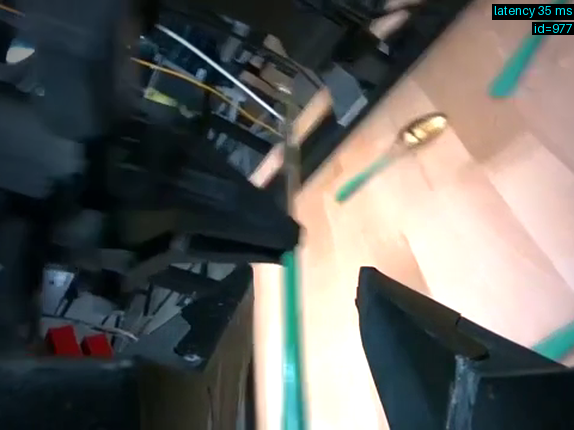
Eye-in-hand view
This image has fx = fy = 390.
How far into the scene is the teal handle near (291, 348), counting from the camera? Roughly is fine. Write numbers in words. sixteen centimetres
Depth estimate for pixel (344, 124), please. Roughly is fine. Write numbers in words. fifty-six centimetres
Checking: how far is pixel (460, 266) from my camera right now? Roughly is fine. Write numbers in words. thirty-four centimetres
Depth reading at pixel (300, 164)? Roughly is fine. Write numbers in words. sixty-four centimetres
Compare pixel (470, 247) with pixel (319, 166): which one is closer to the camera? pixel (470, 247)
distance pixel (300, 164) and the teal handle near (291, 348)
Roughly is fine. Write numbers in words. fifty centimetres
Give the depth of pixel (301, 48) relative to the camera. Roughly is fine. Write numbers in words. forty-seven centimetres
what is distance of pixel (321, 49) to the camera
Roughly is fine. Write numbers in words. forty-eight centimetres
